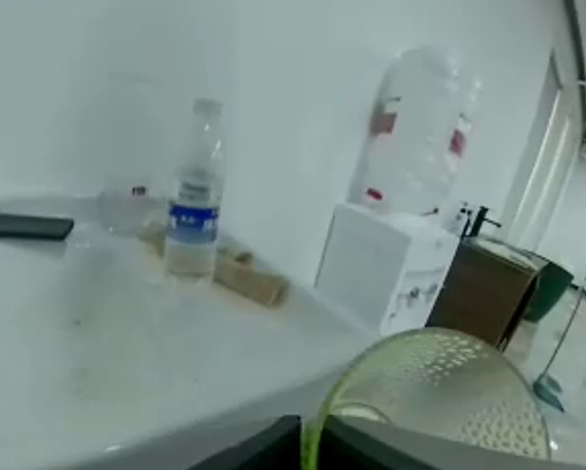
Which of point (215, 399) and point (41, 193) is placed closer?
point (215, 399)

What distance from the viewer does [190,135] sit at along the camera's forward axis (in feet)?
1.09

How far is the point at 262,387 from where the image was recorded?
221mm

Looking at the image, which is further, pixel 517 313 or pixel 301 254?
pixel 517 313

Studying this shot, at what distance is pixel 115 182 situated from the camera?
0.51 m

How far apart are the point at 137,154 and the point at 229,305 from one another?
1.201 feet

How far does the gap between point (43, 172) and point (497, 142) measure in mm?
2006

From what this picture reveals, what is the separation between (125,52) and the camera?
469 millimetres

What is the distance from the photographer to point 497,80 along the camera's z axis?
52.11 inches

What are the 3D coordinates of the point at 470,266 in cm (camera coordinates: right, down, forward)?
(86.3, 14.2, 136.1)

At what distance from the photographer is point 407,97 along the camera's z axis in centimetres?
78.3

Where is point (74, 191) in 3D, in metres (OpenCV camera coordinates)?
(-0.394, -0.086, 0.496)

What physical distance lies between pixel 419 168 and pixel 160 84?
648 mm

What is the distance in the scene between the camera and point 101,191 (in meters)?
0.52

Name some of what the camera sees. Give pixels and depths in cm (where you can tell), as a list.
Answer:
- green-rimmed perforated bowl [468,395]: 11.8 cm
- sink [60,360]

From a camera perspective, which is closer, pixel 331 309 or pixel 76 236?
pixel 331 309

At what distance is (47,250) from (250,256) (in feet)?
0.98

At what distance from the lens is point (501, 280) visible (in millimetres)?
1253
